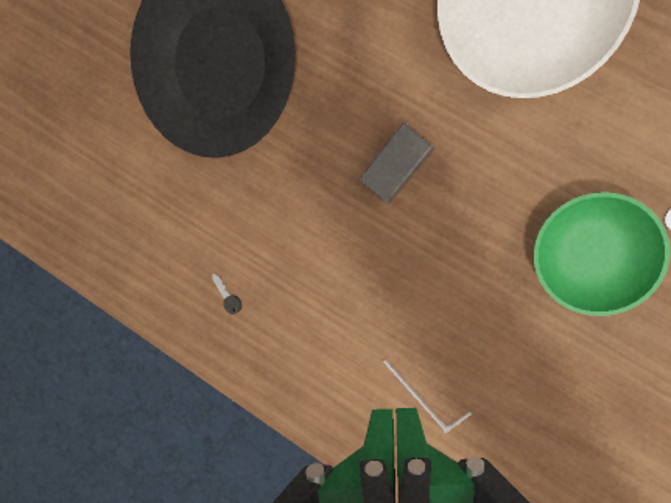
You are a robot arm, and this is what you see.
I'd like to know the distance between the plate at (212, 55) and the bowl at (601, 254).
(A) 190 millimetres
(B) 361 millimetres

B

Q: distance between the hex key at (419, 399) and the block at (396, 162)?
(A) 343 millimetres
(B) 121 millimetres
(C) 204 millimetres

C

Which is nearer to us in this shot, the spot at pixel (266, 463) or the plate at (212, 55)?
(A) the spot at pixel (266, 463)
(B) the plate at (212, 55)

B

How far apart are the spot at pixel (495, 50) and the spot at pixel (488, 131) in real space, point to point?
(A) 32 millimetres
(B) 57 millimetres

B

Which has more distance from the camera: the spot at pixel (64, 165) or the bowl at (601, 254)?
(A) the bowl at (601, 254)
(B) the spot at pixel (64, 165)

B

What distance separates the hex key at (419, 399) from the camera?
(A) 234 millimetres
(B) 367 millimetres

B

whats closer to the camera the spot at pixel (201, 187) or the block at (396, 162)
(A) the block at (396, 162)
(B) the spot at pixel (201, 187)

A

